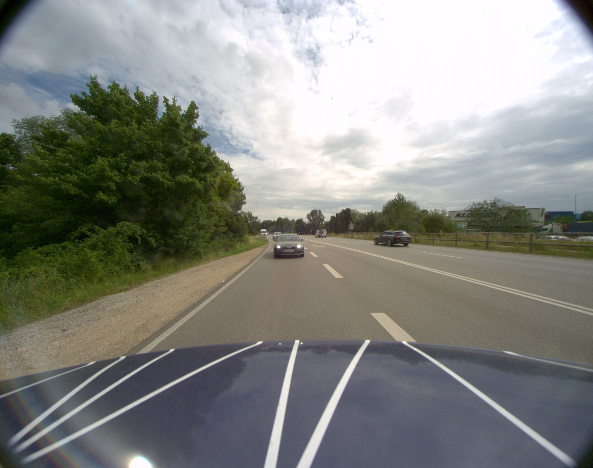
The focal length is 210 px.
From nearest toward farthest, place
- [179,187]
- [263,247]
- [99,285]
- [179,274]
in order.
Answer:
[99,285] → [179,274] → [179,187] → [263,247]

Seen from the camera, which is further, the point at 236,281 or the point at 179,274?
the point at 179,274

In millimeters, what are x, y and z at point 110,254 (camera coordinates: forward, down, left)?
(8354, 729, 7504)

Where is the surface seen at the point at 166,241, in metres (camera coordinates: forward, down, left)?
(11.45, 0.28, 7.21)

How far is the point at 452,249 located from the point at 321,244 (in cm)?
1311

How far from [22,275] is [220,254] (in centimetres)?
1178

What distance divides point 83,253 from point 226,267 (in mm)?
5321

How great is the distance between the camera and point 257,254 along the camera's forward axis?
16.5 meters

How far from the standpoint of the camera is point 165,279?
9.10 m

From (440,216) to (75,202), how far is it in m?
36.8

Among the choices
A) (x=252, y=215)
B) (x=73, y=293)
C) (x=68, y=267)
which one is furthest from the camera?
(x=252, y=215)

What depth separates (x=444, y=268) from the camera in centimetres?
865

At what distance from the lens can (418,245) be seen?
1789 centimetres

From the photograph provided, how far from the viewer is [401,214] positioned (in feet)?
139

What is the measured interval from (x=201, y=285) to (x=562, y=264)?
14.5 metres

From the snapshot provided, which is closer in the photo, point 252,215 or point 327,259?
point 327,259

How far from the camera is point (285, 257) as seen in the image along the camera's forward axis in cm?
1362

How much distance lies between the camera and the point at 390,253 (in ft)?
46.6

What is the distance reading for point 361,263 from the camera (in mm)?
10370

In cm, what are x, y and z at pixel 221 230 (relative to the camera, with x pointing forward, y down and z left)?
(2107, -63, 770)

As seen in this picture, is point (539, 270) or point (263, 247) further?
point (263, 247)

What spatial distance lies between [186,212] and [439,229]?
106ft

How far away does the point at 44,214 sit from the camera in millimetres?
8716
